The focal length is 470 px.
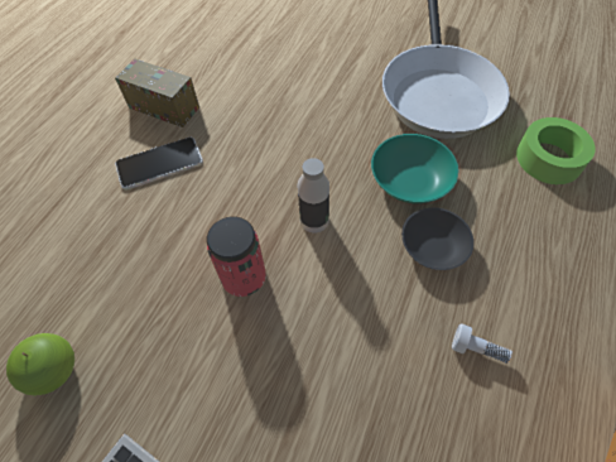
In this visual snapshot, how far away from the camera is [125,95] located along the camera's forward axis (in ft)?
2.93

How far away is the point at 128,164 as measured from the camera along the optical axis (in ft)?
2.77

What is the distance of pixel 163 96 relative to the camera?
83.9cm

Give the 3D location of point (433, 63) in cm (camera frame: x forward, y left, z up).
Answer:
(95.4, -26.1, 34.9)

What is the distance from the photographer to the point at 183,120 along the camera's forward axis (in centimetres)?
88.9

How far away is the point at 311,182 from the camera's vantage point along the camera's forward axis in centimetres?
66.8

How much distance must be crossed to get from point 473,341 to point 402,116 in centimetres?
42.1

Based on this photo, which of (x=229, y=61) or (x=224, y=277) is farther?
(x=229, y=61)

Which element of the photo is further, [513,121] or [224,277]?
[513,121]

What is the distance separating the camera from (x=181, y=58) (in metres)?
1.00

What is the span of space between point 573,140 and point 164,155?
2.406 ft

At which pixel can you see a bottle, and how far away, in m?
(313,197), 0.684 m

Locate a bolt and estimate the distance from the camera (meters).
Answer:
(479, 345), 0.641 meters

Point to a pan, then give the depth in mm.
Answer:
(443, 86), 933 mm

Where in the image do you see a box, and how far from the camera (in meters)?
(158,92), 0.837 meters

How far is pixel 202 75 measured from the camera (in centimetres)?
97.2

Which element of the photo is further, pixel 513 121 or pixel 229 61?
pixel 229 61

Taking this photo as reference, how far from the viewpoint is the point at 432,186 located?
0.81 m

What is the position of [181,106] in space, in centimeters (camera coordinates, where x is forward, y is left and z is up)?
(86.4, 23.4, 23.1)

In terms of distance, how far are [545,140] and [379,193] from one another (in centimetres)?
33.6

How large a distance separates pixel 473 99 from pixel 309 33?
0.39m
